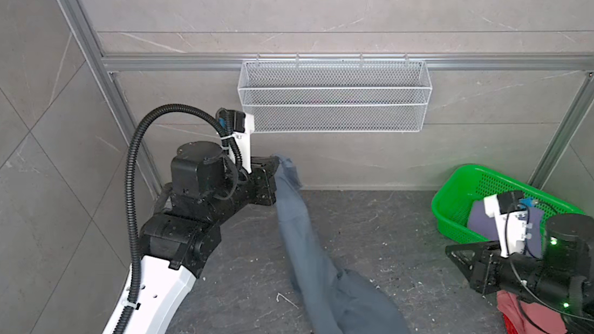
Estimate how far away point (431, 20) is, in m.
0.87
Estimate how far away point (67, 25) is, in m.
0.84
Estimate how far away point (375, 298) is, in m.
0.97
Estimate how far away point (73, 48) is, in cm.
86.3
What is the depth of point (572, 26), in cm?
89.4
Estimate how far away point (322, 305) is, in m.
0.85
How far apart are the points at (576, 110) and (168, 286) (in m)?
1.07
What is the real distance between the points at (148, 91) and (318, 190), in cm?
53.0
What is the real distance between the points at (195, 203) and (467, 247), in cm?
39.6
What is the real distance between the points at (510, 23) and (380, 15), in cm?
29.4
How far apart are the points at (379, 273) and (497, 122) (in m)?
0.52
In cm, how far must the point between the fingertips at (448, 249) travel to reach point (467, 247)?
5.6
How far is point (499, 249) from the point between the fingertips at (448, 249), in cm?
10.8
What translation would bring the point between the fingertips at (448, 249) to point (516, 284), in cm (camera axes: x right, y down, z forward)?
5.7, 4.0, -11.6
